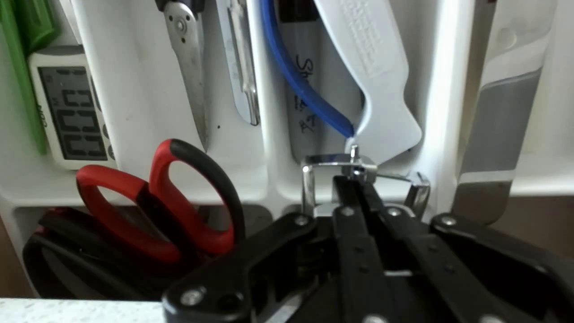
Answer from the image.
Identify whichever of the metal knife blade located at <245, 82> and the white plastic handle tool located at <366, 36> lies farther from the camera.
Between the metal knife blade located at <245, 82> and the white plastic handle tool located at <366, 36>, the greater distance from the camera belongs to the metal knife blade.
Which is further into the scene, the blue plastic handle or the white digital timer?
From the camera's viewpoint, the farther of the blue plastic handle and the white digital timer is the white digital timer.
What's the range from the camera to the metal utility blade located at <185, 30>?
The metal utility blade located at <185, 30> lies at roughly 192 mm from the camera.
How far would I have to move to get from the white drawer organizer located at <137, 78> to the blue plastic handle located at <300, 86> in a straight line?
The distance of the white drawer organizer located at <137, 78> from the blue plastic handle located at <300, 86> is about 106 mm.
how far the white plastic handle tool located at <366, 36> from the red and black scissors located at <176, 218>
In the real scene, the white plastic handle tool located at <366, 36> and the red and black scissors located at <176, 218> are separated by 143 mm, point to point.
